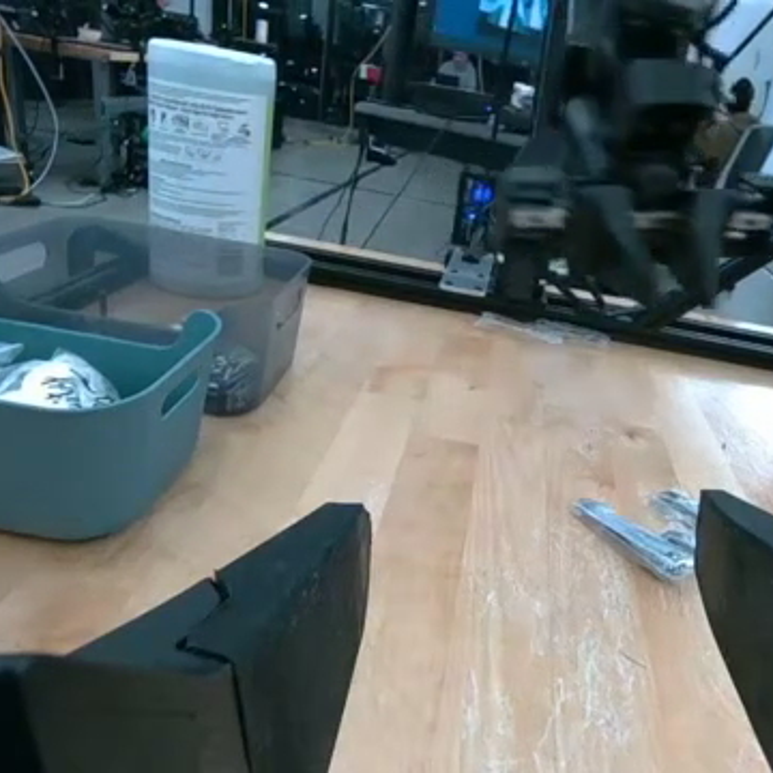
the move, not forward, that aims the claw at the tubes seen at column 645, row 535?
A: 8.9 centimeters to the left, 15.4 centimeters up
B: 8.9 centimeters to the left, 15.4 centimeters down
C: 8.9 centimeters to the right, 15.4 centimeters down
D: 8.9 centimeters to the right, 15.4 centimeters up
C: 8.9 centimeters to the right, 15.4 centimeters down
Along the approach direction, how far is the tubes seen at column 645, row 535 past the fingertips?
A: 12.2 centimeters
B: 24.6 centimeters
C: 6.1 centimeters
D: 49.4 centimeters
B: 24.6 centimeters
